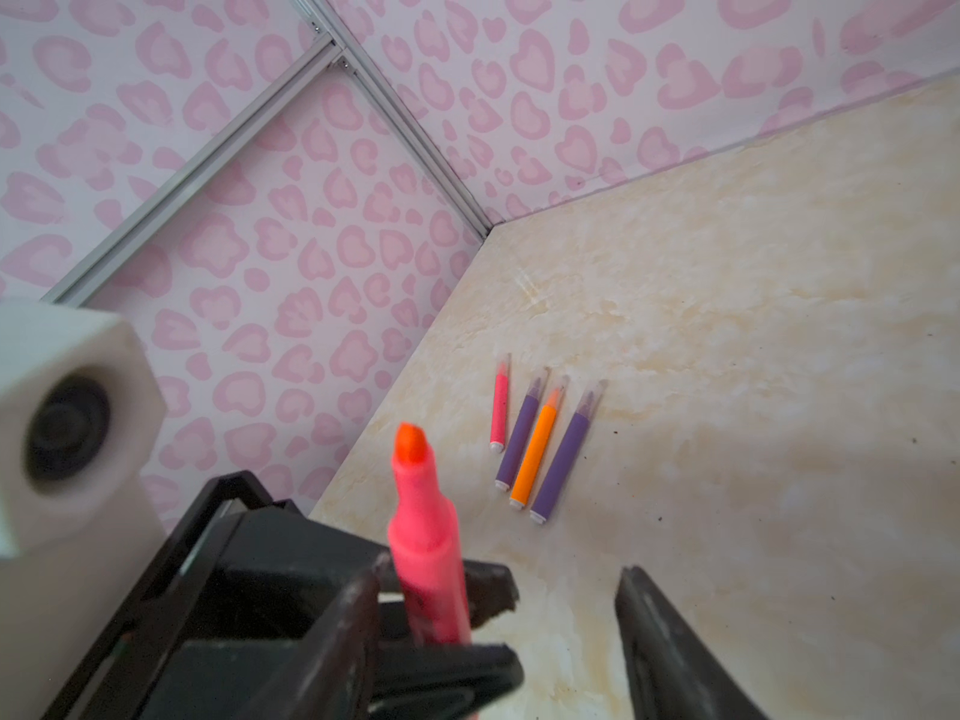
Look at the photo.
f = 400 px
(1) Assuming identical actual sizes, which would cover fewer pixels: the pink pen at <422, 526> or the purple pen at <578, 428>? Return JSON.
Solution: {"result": "the purple pen"}
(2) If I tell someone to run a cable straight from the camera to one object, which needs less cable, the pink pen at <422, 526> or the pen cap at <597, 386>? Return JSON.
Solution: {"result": "the pink pen"}
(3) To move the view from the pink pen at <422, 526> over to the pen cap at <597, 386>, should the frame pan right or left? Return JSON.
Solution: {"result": "right"}
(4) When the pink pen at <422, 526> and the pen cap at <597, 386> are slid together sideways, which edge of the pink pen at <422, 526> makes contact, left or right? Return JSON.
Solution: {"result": "right"}
